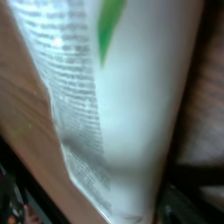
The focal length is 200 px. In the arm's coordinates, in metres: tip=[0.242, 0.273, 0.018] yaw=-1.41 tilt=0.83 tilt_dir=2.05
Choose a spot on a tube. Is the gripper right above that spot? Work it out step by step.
Tube: pixel (136, 93)
Where the gripper would land: (92, 177)
Offset right in the picture ≈ 0.014 m
Offset up in the picture ≈ 0.054 m
Picture right, in the arm's axes = (cos(yaw), sin(yaw)) = (cos(-1.41), sin(-1.41)) = (0.160, -0.987)
Picture up, in the arm's axes = (-sin(yaw), cos(yaw)) = (0.987, 0.160)
Move = offset right × picture right + offset up × picture up = 0.014 × (0.160, -0.987) + 0.054 × (0.987, 0.160) = (0.056, -0.005) m
Goal = tip + move = (0.242, 0.273) + (0.056, -0.005) = (0.298, 0.268) m
Length of the move = √(0.056² + (-0.005)²) = 0.056 m
Lined up (within 0.02 m)? 0.056 ≥ 0.02, so no
